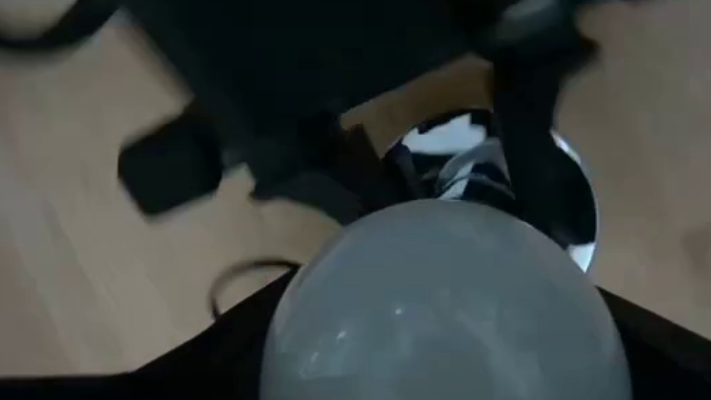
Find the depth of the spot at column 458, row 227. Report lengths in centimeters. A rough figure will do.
The depth is 7 cm.
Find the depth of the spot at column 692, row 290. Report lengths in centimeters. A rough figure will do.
The depth is 16 cm.
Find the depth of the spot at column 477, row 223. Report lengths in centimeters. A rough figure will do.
The depth is 7 cm.
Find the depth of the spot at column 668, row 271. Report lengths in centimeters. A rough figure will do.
The depth is 17 cm.
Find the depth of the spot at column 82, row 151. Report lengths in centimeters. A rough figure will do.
The depth is 26 cm.
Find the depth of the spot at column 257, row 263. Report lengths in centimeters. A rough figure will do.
The depth is 23 cm.
